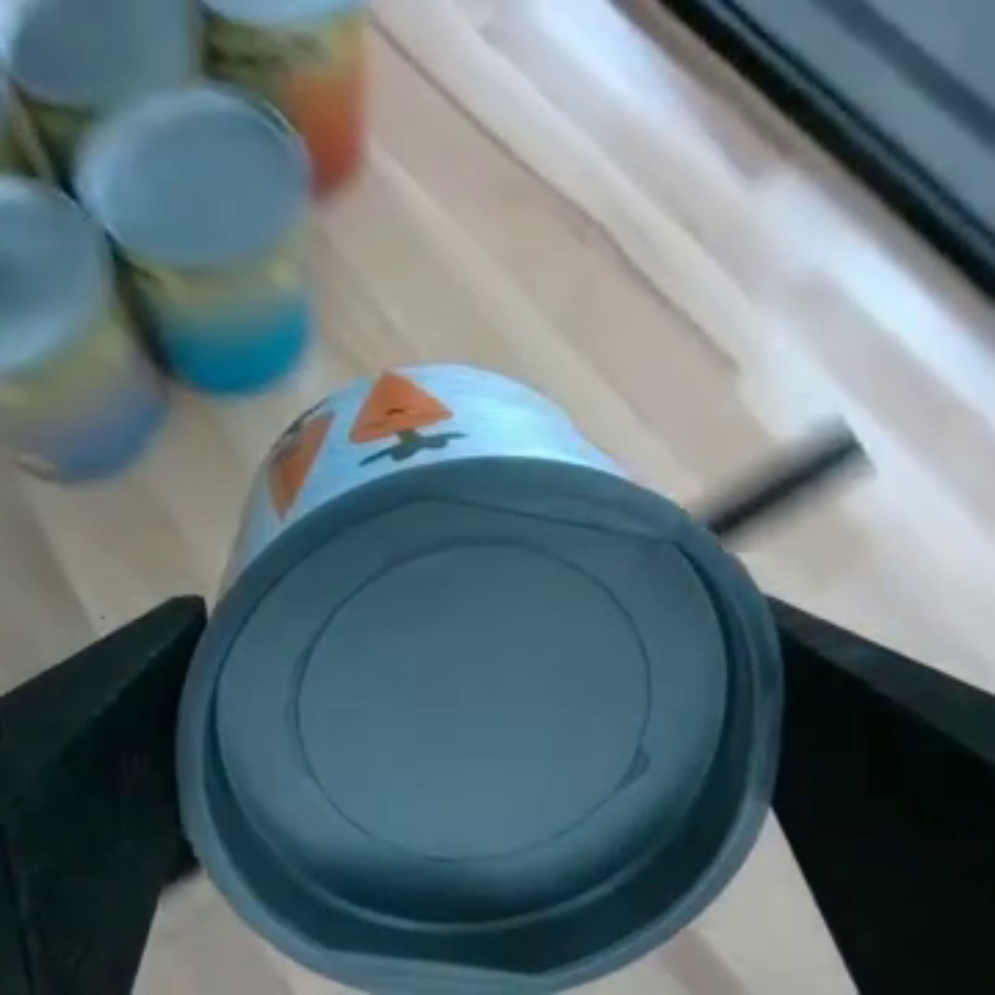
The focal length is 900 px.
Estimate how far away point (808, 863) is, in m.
0.091
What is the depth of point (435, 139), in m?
0.457
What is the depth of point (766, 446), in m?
0.404
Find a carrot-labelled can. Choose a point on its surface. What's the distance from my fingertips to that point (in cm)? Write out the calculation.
Where the fingertips would meet: pixel (494, 648), depth ≈ 10.9 cm
Carrot-labelled can: pixel (471, 703), depth ≈ 9.5 cm
Forward = object depth - fingertip depth = 9.5 - 10.9 = -1.4 cm
Right of the fingertips ≈ -0.4 cm
Down from the fingertips ≈ 0.4 cm
Straight-line distance = √(forward² + right² + down²) = √((-1.4)² + (-0.4)² + 0.4²) = 1.5 cm
